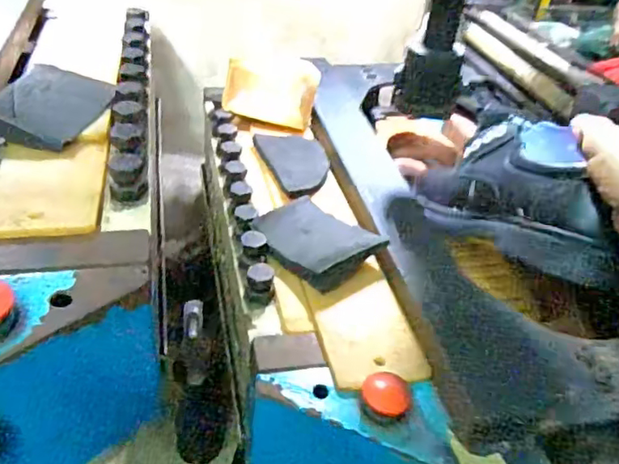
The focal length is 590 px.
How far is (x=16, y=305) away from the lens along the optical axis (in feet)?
1.00

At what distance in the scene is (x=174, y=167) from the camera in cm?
91.5

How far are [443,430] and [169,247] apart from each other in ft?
1.66

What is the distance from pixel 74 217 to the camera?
14.63 inches

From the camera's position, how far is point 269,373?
419 millimetres

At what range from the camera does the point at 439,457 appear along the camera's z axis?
385 millimetres

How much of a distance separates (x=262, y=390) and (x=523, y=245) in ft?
0.83

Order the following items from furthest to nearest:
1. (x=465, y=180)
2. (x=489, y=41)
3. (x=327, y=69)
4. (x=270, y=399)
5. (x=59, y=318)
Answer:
(x=327, y=69) → (x=489, y=41) → (x=465, y=180) → (x=270, y=399) → (x=59, y=318)

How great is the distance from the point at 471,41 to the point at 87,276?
0.62m

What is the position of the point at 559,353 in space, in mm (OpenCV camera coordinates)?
(184, 89, 438)

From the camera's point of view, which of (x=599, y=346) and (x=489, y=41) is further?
(x=489, y=41)

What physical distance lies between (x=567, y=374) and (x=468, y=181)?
0.22 meters

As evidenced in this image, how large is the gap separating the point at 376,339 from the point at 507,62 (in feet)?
1.44

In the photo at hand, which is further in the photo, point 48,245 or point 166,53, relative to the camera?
point 166,53

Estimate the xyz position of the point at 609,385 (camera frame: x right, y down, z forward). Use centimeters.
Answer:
(21.1, 10.7, 42.0)

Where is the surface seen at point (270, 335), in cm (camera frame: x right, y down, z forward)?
(-3.0, 7.9, 45.2)

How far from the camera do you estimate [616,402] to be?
16.22 inches

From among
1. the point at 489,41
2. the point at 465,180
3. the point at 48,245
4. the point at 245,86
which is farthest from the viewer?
the point at 489,41

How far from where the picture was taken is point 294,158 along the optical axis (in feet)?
2.01

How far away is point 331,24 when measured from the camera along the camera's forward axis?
86.0 centimetres

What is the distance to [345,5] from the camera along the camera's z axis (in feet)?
2.78

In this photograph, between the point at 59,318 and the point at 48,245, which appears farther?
the point at 48,245
